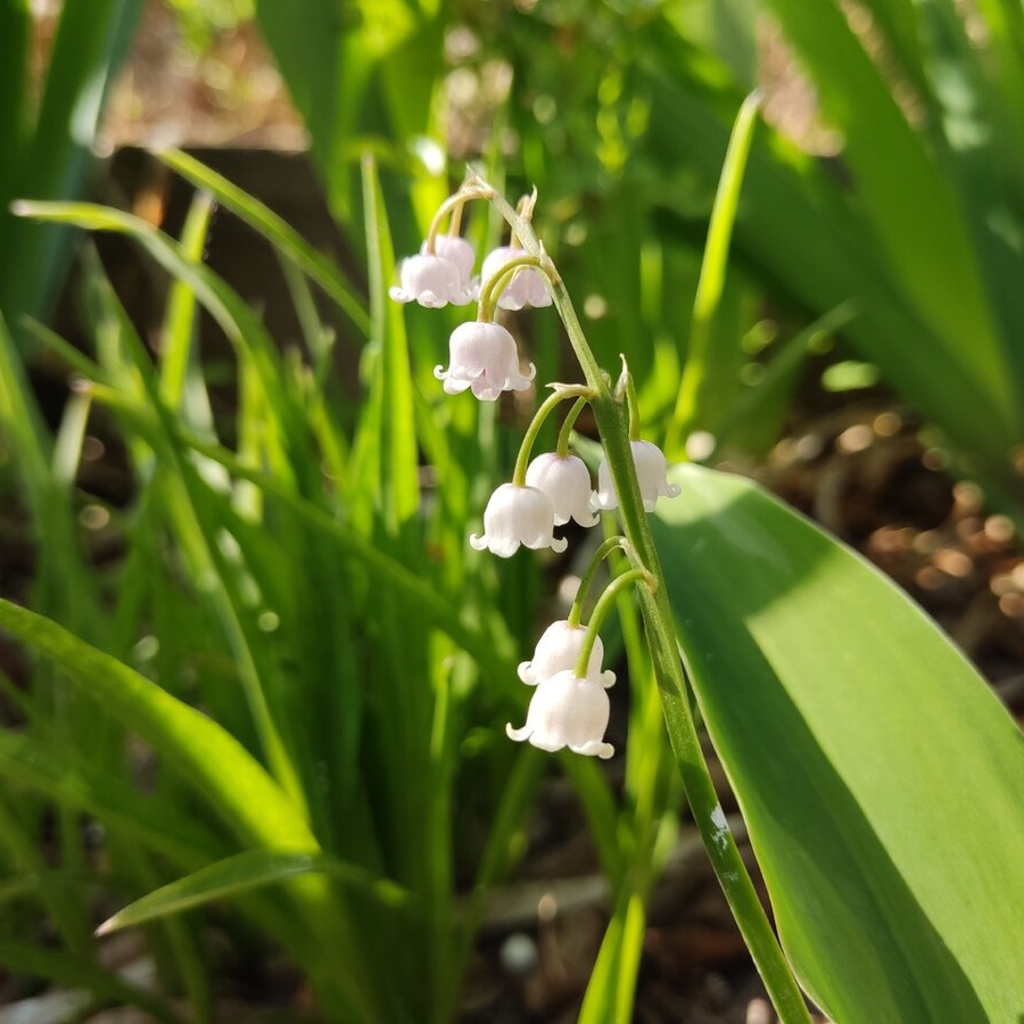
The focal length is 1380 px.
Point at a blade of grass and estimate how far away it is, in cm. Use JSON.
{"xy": [710, 274], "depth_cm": 18.0}
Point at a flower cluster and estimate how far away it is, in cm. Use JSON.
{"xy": [543, 476], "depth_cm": 11.4}
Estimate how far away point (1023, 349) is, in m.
0.25
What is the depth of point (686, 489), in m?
0.16
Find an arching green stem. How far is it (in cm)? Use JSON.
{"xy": [604, 612], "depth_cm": 10.8}
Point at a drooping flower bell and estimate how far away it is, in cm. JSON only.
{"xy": [567, 716], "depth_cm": 11.0}
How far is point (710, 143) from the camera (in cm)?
25.3
